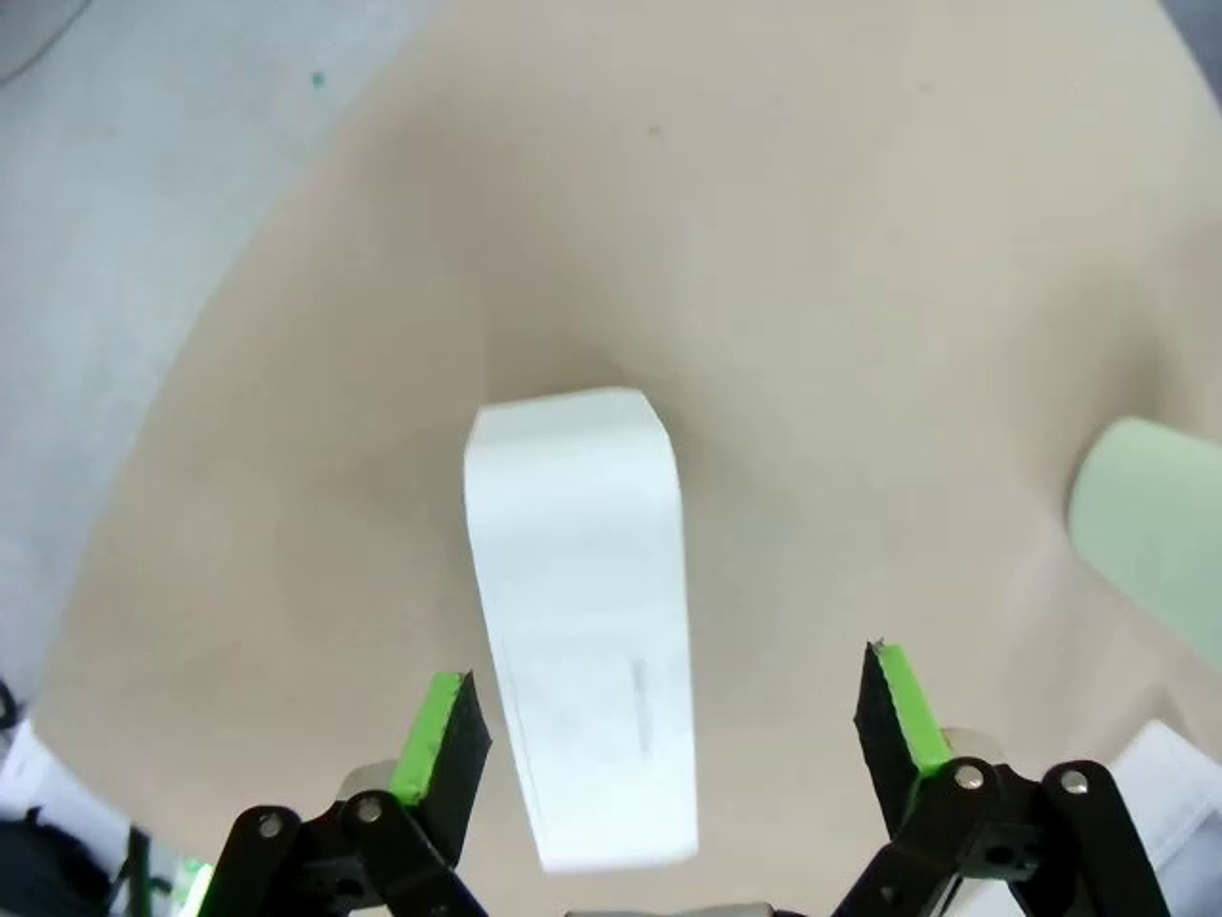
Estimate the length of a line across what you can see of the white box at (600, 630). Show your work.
Physical size ≈ 4.7 cm
Opposite edges: (491, 646), (688, 618)
Size in the image = √((688 − 491)² + (646 − 618)²) = 199 px
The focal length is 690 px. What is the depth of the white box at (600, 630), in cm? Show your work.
Depth = focal length × physical size / size in the image = 690 × 4.7 / 199 = 16.3 cm
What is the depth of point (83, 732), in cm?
24.0
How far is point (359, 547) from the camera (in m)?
0.225
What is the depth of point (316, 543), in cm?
22.3
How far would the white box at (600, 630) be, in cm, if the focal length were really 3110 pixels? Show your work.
Depth = focal length × physical size / size in the image = 3110 × 4.7 / 199 = 73.5 cm
